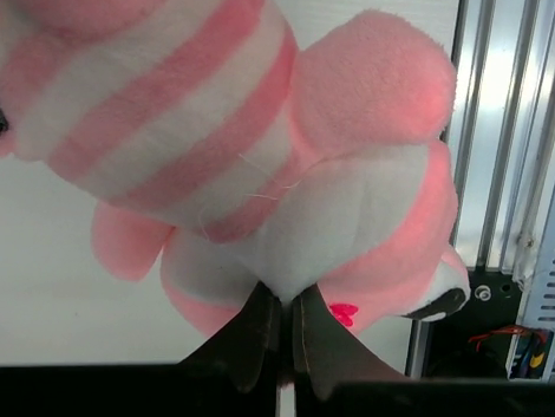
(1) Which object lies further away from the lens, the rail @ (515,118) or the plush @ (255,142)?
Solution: The rail is further.
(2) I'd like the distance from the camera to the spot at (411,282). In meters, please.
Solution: 0.144 m, roughly.
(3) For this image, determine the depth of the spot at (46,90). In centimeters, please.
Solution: Around 10.1 cm.
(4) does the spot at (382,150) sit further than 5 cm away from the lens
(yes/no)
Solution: Yes.
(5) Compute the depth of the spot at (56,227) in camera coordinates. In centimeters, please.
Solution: It's roughly 38.6 cm from the lens.
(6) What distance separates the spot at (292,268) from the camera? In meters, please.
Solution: The depth is 0.119 m.
